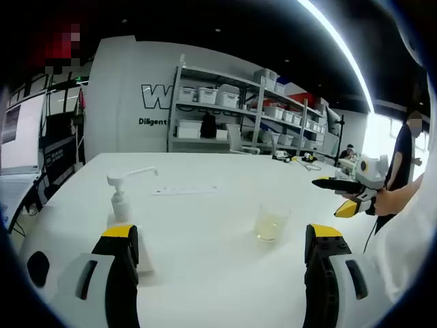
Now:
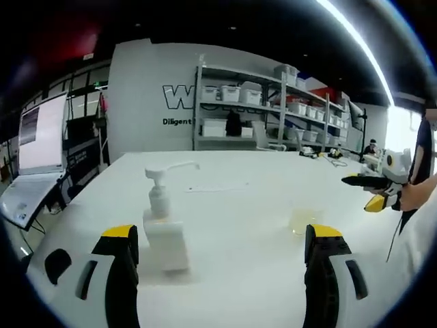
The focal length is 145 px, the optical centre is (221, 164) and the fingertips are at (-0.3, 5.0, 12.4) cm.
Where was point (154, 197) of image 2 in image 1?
[115, 203]
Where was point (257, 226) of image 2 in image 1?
[222, 230]
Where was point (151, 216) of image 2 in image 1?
[114, 220]
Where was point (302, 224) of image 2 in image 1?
[267, 229]
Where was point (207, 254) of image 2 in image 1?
[171, 257]
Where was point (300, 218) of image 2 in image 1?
[264, 223]
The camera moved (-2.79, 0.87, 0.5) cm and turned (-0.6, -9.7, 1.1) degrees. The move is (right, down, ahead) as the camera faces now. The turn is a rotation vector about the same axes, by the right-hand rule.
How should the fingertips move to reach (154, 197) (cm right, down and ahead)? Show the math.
Match in image 1: (115, 203)
Lens distortion: too large to triangulate
Depth by eye ~ 17.6 cm
Right of the camera ~ -9.0 cm
Down from the camera ~ 4.5 cm
Offset = (right, down, depth) - fingertips = (-9.0, 4.5, 17.6) - (-0.3, 5.0, 12.4) = (-8.7, -0.5, 5.2) cm
Between the fingers? no
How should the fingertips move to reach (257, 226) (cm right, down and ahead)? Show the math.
Match in image 1: (222, 230)
Lens distortion: too large to triangulate
Depth by eye ~ 34.3 cm
Right of the camera ~ 9.1 cm
Down from the camera ~ 16.0 cm
Offset = (right, down, depth) - fingertips = (9.1, 16.0, 34.3) - (-0.3, 5.0, 12.4) = (9.4, 11.0, 21.9) cm
Between the fingers? no
